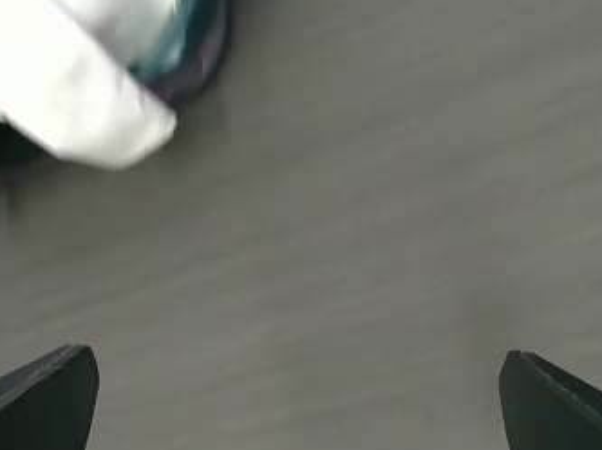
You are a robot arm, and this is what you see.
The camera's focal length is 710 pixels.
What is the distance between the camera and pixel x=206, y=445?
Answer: The camera is separated from pixel x=206, y=445 by 41.3 cm.
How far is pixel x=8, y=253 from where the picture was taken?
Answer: Pixel x=8, y=253 lies at roughly 53.6 cm from the camera.
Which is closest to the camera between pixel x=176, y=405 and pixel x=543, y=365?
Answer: Depth-wise, of pixel x=176, y=405 and pixel x=543, y=365, the nearer is pixel x=543, y=365.
